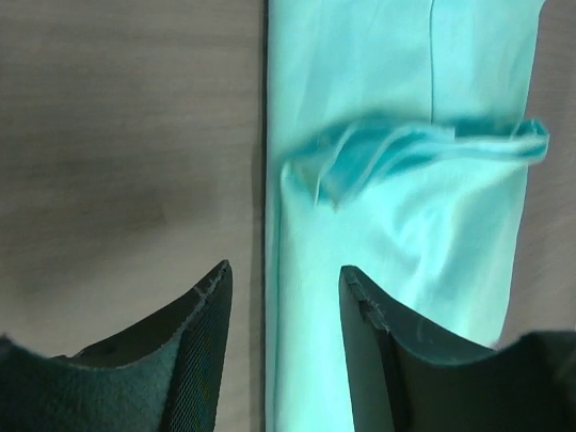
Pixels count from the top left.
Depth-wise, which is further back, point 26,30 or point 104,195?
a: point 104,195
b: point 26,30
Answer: a
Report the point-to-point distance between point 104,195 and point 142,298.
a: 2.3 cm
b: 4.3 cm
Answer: b
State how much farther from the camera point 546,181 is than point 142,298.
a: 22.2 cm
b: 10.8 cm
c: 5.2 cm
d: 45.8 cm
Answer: a
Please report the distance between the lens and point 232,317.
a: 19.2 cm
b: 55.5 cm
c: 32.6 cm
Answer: a
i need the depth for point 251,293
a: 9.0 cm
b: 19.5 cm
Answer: b
